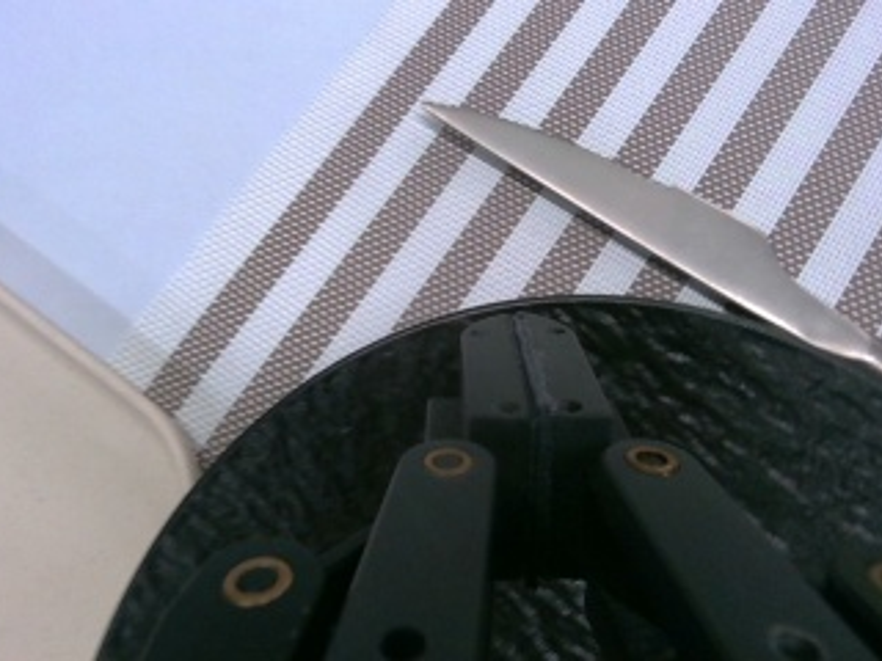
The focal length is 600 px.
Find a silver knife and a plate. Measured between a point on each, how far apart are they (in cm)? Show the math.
Silver knife: at (657, 224), depth ≈ 15.6 cm
Plate: at (842, 455), depth ≈ 12.2 cm
Difference in the image plane ≈ 6.0 cm
Depth difference = 15.6 − 12.2 = 3.4 cm
Total distance = √(difference in the image plane² + depth difference²) = √(6.0² + 3.4²) = 6.9 cm
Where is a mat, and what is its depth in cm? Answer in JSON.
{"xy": [704, 114], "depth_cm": 16.7}
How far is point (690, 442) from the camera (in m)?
0.128
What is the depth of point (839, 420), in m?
0.122
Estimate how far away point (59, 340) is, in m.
0.152
